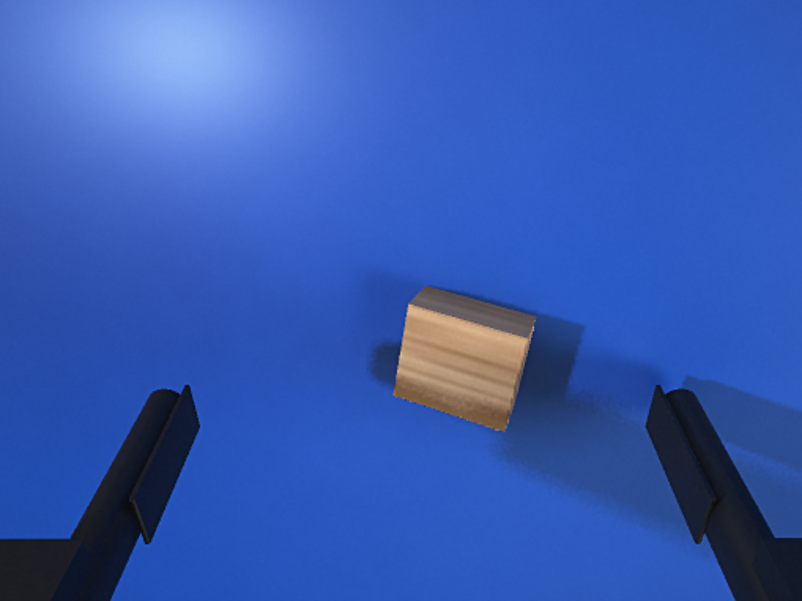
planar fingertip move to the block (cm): 0.9 to the right / 0.7 up
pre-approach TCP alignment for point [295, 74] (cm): 2.9 to the left / 5.8 up
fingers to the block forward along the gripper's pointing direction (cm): 0.8
